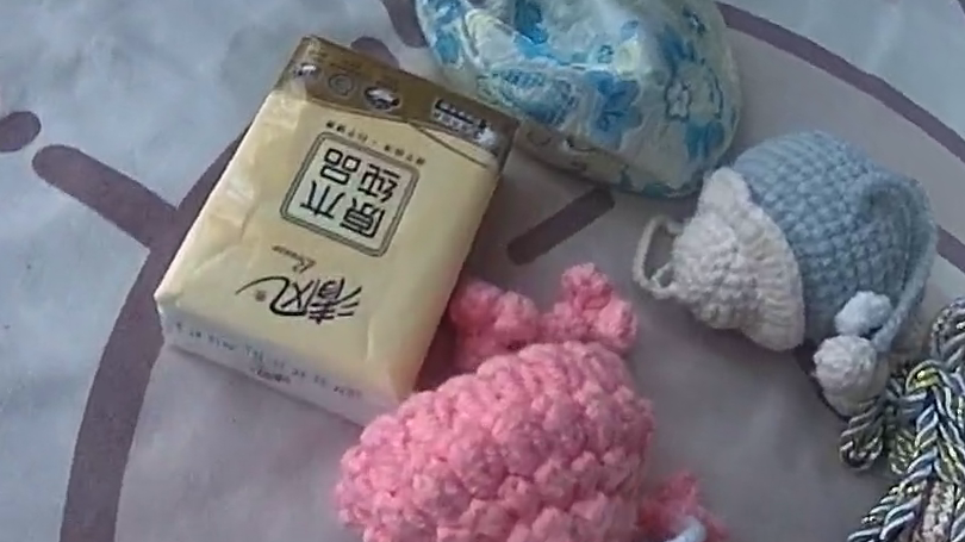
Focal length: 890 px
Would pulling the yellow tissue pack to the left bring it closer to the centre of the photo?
no
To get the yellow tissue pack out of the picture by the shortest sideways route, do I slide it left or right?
left
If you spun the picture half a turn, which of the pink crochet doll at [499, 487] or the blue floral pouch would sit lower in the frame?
the blue floral pouch
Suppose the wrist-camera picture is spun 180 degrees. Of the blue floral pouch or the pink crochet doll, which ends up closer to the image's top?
the pink crochet doll
